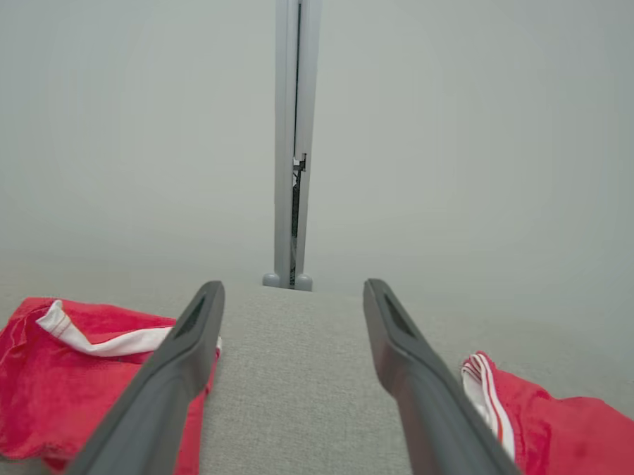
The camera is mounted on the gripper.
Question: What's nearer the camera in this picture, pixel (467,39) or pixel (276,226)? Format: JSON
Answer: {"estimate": "pixel (467,39)"}

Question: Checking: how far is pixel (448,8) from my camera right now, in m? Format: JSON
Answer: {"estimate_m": 0.538}

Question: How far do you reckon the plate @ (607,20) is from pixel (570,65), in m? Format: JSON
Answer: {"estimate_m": null}

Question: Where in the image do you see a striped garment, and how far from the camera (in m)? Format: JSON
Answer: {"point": [578, 428], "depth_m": 0.253}

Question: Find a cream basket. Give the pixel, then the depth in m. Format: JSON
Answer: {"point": null, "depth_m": null}

